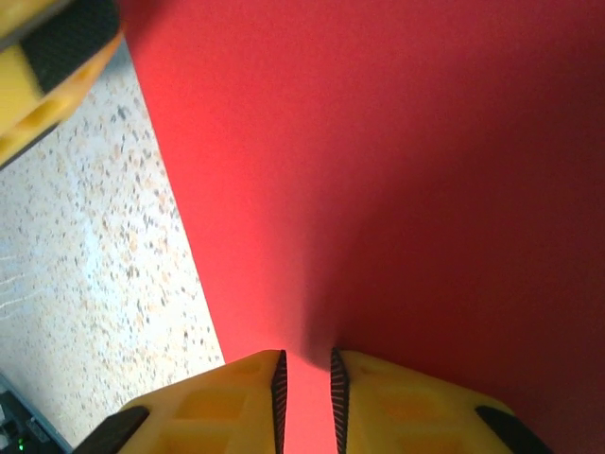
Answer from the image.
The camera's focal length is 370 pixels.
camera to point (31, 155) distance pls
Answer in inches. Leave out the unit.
7.0
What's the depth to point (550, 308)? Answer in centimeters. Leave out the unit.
6.0
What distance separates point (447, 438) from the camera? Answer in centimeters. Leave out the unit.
5.7
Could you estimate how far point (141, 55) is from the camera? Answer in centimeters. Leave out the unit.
10.0
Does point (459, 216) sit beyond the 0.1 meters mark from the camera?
no
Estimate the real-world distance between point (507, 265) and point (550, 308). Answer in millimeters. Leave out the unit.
9
